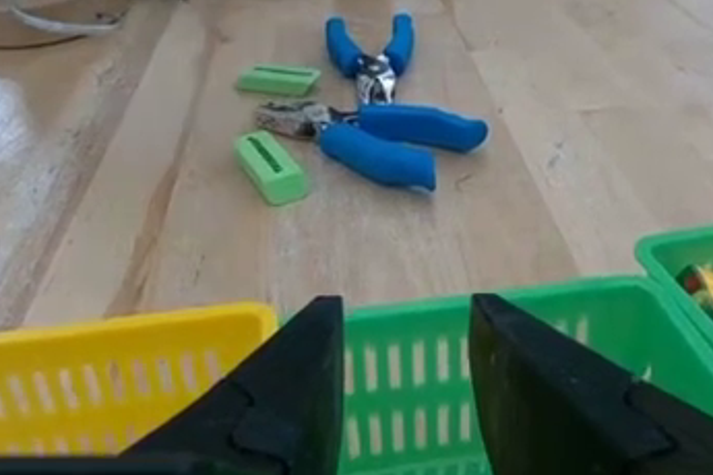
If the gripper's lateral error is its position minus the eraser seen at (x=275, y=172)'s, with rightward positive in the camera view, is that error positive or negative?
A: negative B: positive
B
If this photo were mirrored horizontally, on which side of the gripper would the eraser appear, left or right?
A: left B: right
B
